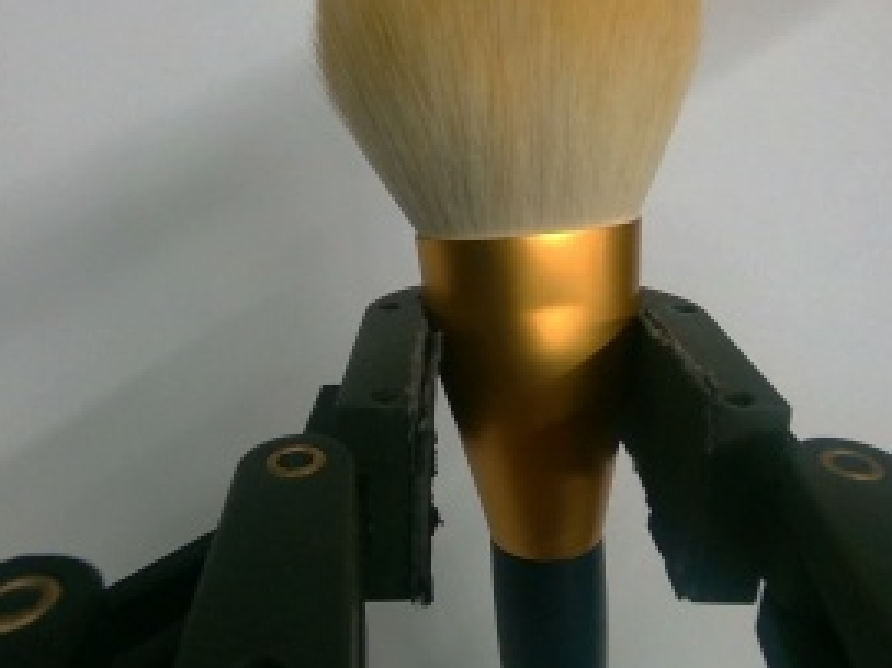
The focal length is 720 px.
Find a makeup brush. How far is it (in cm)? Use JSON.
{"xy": [508, 14], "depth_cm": 6.9}
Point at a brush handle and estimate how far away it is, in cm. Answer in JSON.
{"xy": [551, 590], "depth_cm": 9.1}
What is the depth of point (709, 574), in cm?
7.7
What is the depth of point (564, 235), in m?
0.08
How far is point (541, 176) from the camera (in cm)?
7.5
